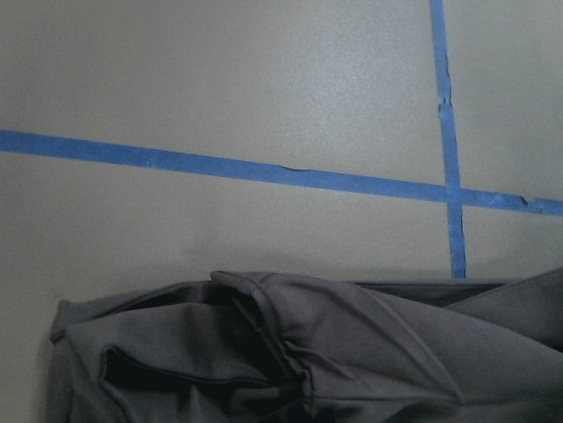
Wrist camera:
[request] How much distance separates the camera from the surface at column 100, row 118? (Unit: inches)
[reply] 7.8 inches.
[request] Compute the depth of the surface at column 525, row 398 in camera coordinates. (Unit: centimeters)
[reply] 19.3 centimeters.
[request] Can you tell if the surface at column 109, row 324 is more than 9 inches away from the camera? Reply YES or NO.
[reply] NO.
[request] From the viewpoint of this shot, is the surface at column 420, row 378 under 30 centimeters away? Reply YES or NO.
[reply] YES.
